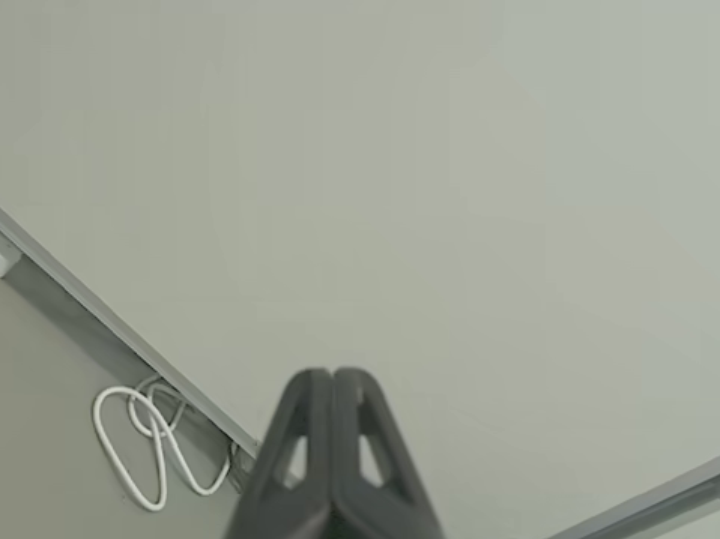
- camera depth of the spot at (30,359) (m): 0.77
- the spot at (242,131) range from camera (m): 0.71
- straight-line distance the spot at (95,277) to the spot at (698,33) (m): 0.62
